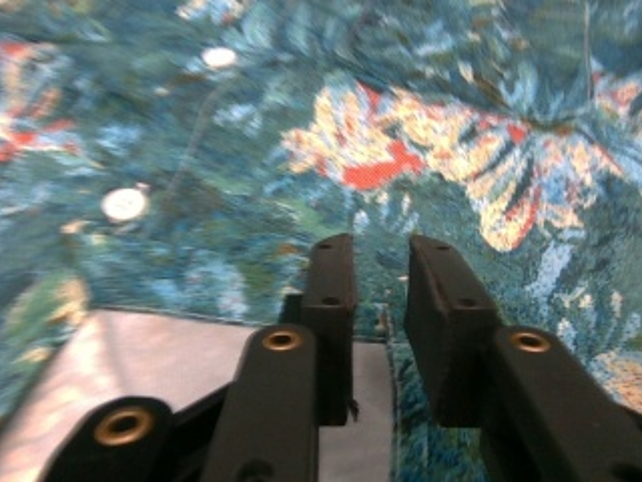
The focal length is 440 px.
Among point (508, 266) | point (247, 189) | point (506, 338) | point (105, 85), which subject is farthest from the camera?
point (105, 85)

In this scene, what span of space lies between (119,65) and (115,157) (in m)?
0.05

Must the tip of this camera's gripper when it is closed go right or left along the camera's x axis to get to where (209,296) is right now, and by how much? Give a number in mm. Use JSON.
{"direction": "left", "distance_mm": 47}

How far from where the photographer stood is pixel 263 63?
0.613ft

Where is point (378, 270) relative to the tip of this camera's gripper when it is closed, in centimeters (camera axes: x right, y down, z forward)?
(0.3, 0.3, 2.2)

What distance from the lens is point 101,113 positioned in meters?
0.17

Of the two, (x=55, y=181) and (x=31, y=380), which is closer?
(x=31, y=380)

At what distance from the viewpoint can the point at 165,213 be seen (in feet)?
0.48

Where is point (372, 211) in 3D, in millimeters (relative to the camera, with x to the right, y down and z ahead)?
(17, -10, 145)

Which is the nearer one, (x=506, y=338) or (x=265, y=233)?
(x=506, y=338)

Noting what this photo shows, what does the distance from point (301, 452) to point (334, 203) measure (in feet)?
0.35

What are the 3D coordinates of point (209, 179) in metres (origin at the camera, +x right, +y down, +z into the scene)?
(-0.039, -0.021, 0.154)

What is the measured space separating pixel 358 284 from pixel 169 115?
0.10 m

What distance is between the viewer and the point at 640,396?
0.10 metres

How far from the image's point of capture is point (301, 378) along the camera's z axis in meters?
0.06

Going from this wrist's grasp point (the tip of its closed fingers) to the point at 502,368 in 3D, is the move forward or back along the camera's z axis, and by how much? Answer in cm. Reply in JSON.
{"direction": "back", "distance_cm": 4.9}

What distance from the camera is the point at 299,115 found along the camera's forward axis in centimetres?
16.9

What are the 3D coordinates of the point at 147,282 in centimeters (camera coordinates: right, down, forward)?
(-5.2, 1.2, 13.4)

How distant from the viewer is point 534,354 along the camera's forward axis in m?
0.06

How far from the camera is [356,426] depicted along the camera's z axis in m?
0.11

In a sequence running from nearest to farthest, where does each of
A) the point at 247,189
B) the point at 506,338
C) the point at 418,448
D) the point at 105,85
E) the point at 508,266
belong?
the point at 506,338 < the point at 418,448 < the point at 508,266 < the point at 247,189 < the point at 105,85

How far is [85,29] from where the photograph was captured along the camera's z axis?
0.20m

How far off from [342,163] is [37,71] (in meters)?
0.14

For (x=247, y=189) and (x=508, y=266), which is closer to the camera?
(x=508, y=266)

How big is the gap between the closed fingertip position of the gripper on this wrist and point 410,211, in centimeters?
3.9

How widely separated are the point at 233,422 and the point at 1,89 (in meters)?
0.19
